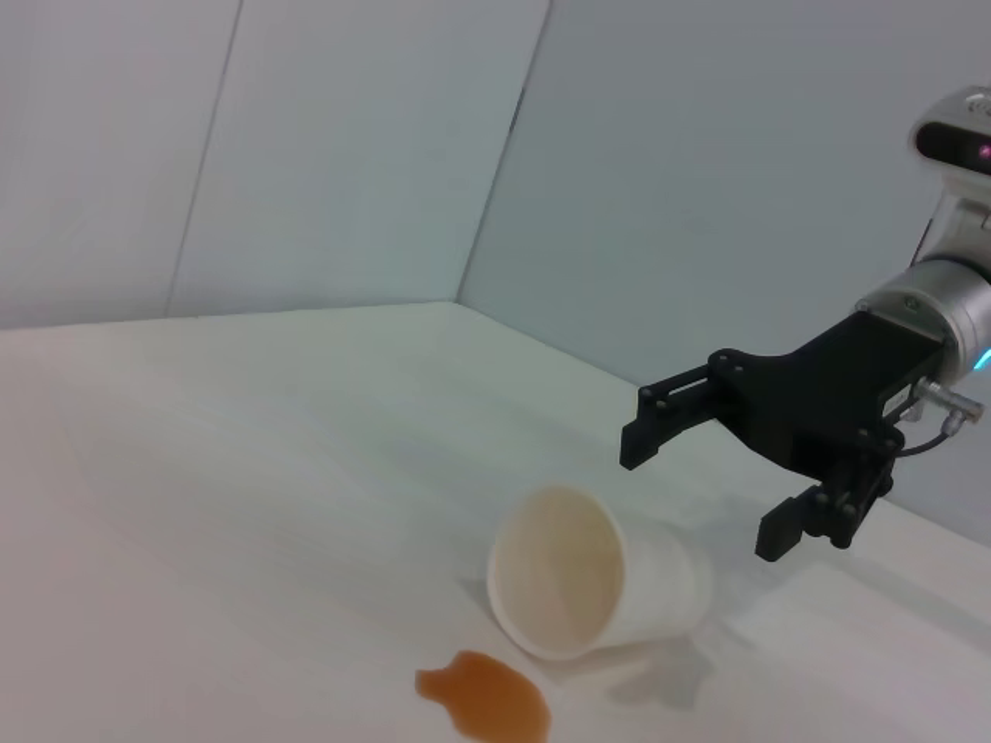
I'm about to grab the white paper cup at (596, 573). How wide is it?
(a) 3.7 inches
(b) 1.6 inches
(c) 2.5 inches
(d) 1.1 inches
(c)
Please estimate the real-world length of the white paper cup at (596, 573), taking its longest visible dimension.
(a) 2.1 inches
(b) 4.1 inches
(b)
